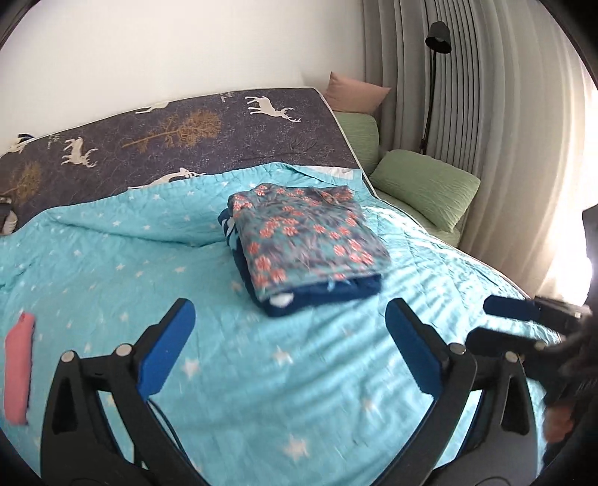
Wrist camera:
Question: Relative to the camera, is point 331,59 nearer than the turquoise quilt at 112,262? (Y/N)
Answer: N

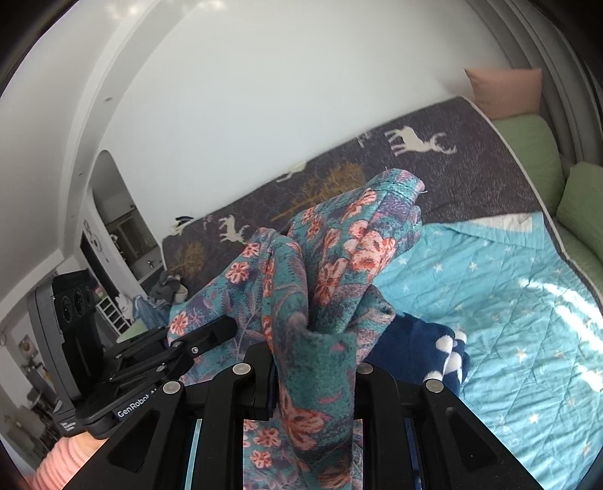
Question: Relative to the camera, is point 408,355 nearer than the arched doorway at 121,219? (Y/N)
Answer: Y

